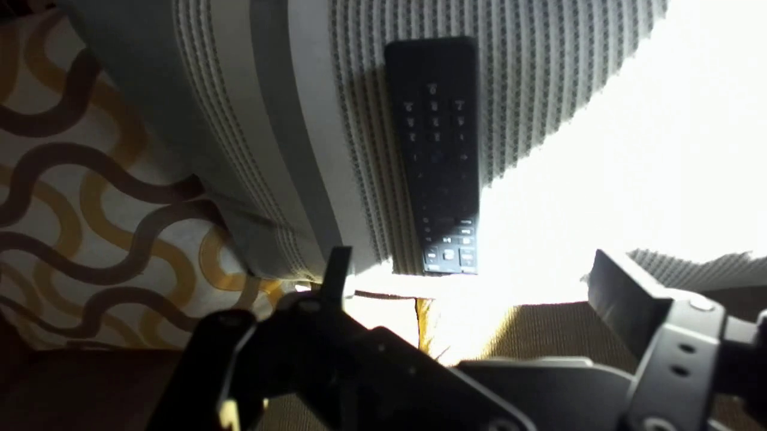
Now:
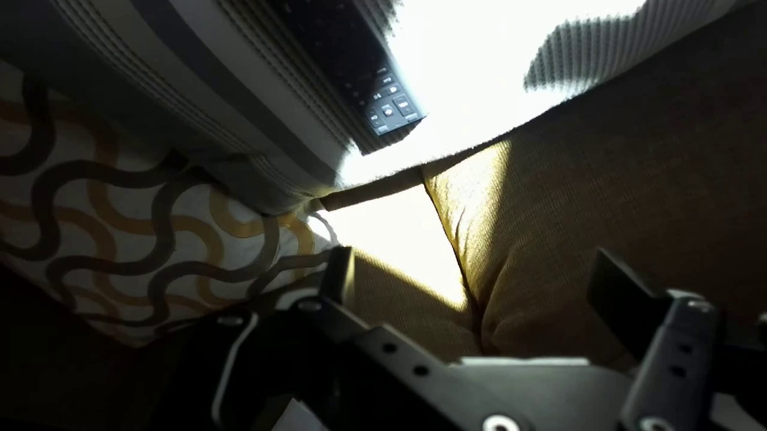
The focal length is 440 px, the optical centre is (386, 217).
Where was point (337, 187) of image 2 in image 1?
hidden
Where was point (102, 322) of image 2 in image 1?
[16, 312]
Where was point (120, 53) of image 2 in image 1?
[213, 93]
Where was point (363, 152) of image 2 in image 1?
[394, 271]
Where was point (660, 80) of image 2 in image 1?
hidden
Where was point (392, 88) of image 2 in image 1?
[465, 240]
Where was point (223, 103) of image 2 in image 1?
[287, 178]
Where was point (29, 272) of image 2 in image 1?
out of view
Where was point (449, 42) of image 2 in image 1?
[538, 221]
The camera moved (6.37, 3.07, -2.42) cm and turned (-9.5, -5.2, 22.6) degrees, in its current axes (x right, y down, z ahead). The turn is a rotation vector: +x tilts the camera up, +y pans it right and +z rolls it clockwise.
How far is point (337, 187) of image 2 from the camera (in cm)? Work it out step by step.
In image 1: hidden, so can't triangulate
Depth ≈ 44.7 cm
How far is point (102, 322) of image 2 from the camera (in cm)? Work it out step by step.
In image 1: (16, 312)
Lens distortion: small
Without the rotation = (16, 312) rotated by (9.5, 5.2, -22.6) degrees = (136, 349)
Parallax in x = 136 − 102 = 34 px
Pixels from centre = 136 − 386 = -250 px
Depth = (focal length × move right − pixels from centre × move ahead) ÷ parallax = (440 × 6.37 − (-250) × (-2.42)) ÷ 34 = (2802.8 − 605) ÷ 34 = 2197.8 ÷ 34 = 64.6 cm
